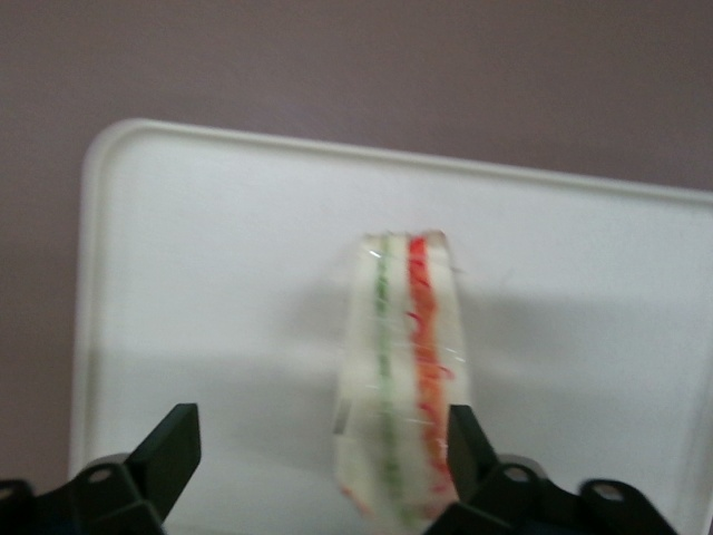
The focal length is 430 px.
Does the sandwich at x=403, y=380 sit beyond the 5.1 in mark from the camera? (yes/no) yes
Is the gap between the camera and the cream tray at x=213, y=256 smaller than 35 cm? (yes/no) yes
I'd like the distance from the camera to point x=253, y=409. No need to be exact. I'd say 26 cm.
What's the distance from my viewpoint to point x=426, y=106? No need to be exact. Looks like 24 cm.
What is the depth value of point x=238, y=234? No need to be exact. I'd say 25 cm.
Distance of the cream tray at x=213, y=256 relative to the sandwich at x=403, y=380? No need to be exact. Just about 13 cm.
